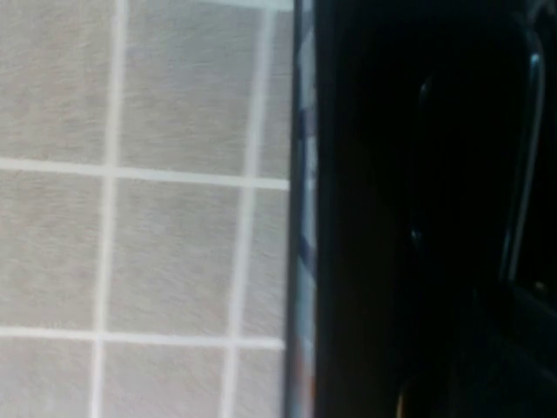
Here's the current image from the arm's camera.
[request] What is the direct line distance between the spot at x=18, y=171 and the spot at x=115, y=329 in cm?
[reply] 5 centimetres
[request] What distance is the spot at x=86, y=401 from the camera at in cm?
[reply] 15 centimetres
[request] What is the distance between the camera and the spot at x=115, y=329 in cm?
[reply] 15 centimetres
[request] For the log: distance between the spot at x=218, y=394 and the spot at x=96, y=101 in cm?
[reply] 9 centimetres
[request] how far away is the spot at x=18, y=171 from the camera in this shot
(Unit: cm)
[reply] 14 centimetres
